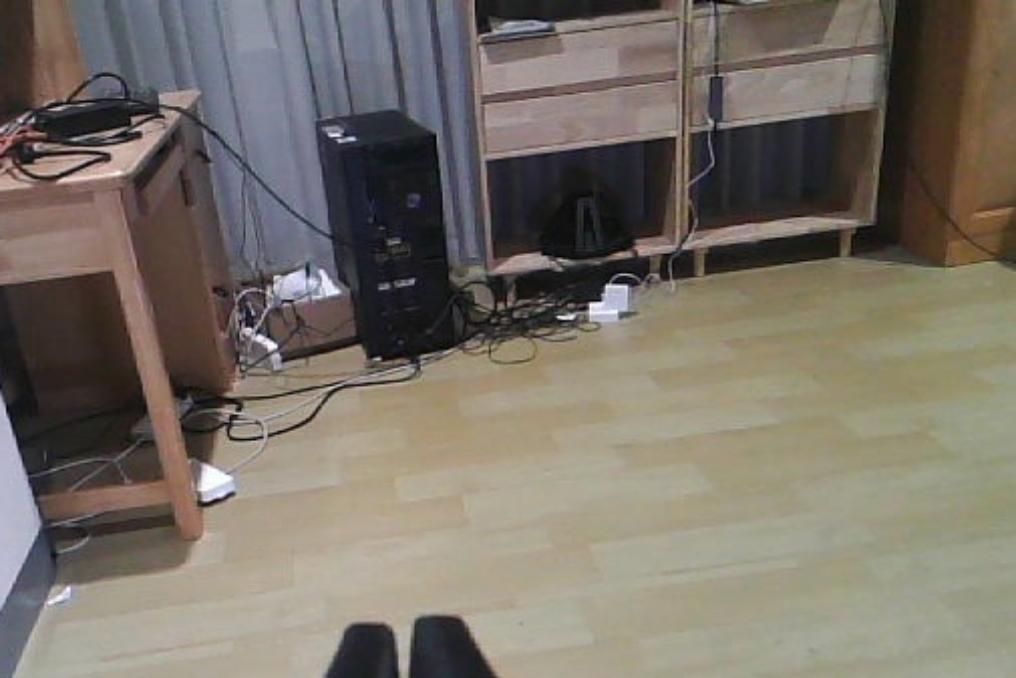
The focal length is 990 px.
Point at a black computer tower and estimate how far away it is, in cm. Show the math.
Location: (379, 159)
Edge pixels: (373, 114), (404, 356)
Apparent span = √((404 − 373)² + (356 − 114)²) = 244 px
Real span ≈ 68.7 cm
Distance from the camera = focal length × real span / apparent span = 990 × 68.7 / 244 = 278.7 cm
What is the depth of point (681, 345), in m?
2.654
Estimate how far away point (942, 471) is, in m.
1.929
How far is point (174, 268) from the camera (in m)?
2.568
